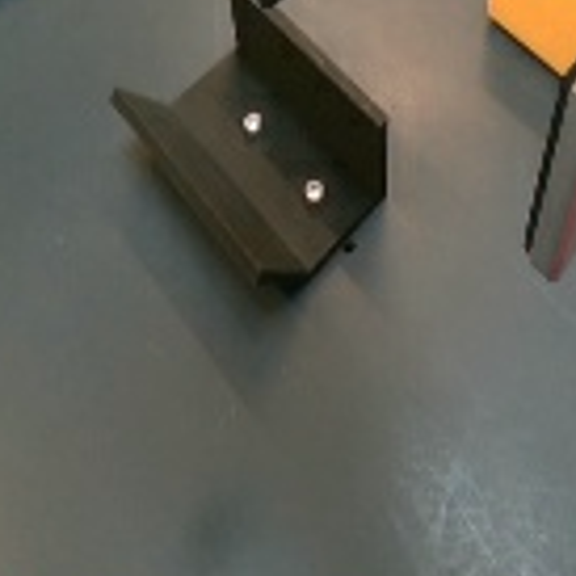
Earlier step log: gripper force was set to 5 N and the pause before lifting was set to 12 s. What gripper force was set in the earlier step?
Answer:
The gripper force was set to 5 N.
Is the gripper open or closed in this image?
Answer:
It cannot be determined.
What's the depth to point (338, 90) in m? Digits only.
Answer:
0.328
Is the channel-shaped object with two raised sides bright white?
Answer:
No, it is black.
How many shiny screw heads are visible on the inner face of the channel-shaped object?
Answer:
There are two shiny screw heads visible.
